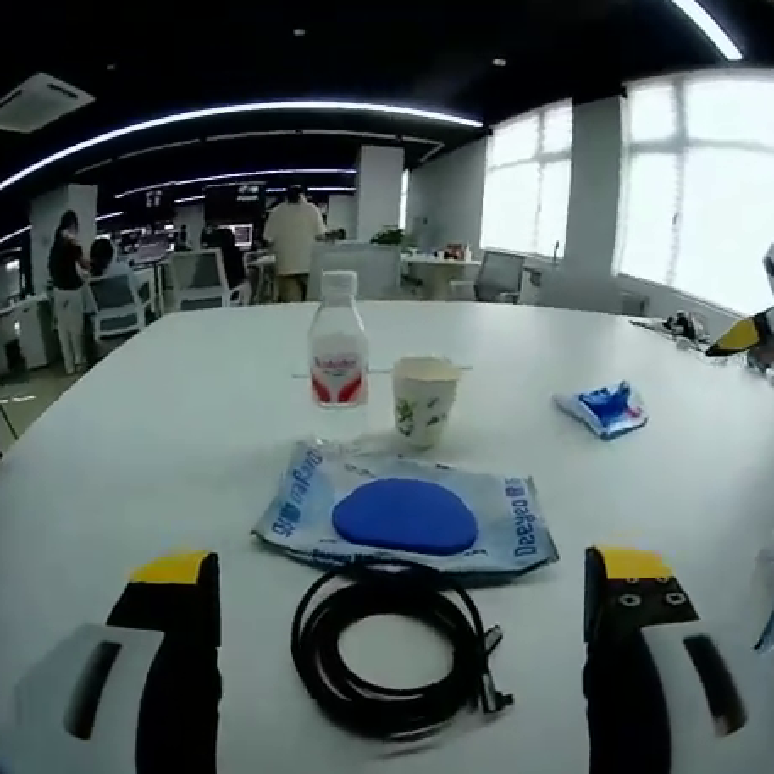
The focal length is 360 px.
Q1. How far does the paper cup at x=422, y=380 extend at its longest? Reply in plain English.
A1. 0.095 m.

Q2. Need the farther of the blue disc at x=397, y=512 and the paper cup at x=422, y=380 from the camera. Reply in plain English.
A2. The paper cup lies farther out.

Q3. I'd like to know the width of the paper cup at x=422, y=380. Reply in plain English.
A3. That'd be about 0.057 m.

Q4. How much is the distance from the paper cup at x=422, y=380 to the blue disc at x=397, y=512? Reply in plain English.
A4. Close to 0.125 m.

